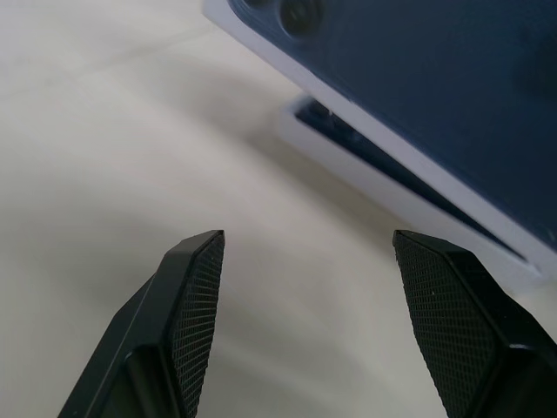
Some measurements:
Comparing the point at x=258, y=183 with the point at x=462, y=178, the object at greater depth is the point at x=258, y=183.
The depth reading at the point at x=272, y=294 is 14cm.
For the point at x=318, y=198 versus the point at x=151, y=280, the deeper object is the point at x=318, y=198.
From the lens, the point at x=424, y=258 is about 8cm away.
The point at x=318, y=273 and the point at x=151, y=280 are 10cm apart.
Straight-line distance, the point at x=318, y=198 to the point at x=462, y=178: 7cm.
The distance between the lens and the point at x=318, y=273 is 16cm.
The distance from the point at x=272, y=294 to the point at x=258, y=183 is 7cm.
